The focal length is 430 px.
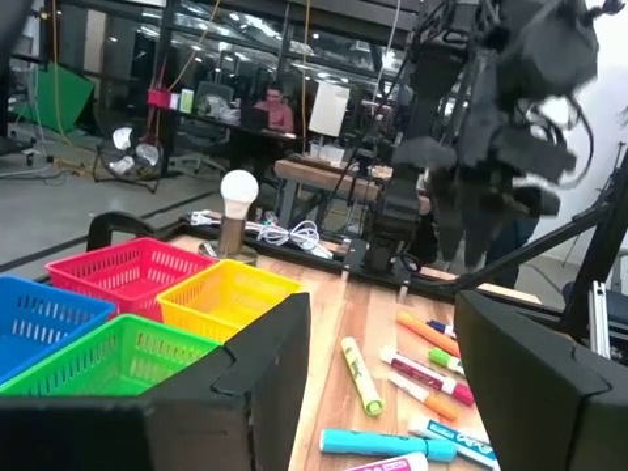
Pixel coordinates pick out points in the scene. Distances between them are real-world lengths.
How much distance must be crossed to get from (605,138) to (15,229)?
4.74 m

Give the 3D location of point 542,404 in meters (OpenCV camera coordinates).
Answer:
(0.037, 0.028, 0.065)

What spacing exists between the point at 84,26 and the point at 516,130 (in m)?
5.34

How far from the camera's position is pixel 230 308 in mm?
563

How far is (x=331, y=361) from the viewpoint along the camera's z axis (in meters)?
0.49

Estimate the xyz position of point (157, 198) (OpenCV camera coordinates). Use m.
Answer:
(-1.498, -0.359, 4.219)

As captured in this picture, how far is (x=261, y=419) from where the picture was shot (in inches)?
2.56

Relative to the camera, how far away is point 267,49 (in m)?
4.41

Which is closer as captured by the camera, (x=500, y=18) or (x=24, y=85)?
(x=500, y=18)

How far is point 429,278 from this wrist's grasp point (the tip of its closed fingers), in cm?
70.1

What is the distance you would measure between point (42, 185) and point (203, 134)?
5.348 feet

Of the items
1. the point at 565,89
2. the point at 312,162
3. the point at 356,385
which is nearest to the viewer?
the point at 565,89

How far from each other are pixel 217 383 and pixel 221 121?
458.3cm

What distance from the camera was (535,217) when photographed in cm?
41.9

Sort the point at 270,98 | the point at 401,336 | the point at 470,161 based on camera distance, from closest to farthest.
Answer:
the point at 470,161, the point at 401,336, the point at 270,98

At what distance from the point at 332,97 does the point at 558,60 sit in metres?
1.95

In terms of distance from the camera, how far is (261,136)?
14.832ft

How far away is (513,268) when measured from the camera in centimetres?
70.9

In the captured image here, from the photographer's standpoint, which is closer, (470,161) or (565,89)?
(565,89)

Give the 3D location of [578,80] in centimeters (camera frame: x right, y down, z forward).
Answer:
(21.6, -12.7, 32.8)

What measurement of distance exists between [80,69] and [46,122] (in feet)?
2.15

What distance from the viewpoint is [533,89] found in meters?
0.35

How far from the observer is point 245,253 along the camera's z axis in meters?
0.74

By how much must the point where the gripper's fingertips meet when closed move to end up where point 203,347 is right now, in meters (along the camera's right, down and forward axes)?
(-0.114, 0.077, 0.268)

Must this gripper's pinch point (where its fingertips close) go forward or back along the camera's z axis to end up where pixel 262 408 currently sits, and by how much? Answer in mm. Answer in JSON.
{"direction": "back", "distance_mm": 43}

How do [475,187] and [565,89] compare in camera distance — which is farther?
[475,187]

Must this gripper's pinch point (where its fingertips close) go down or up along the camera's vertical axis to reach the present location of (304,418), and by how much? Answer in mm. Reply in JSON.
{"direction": "down", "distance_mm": 148}
